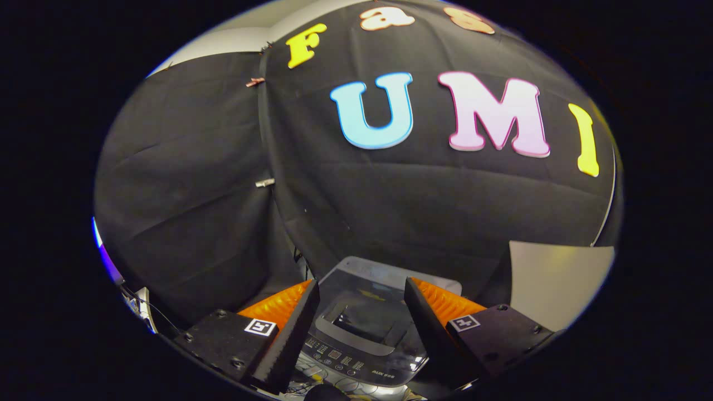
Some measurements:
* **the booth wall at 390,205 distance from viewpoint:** 26.8 inches
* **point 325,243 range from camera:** 40.0 inches
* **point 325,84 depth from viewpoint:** 22.1 inches
